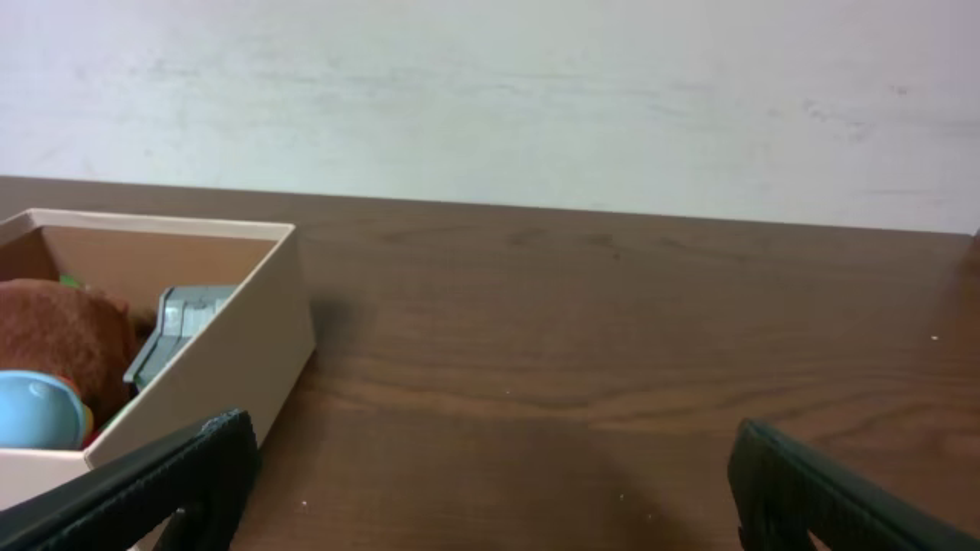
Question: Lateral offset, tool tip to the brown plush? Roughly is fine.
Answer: left by 23 centimeters

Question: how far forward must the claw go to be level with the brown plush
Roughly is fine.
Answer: about 16 centimeters

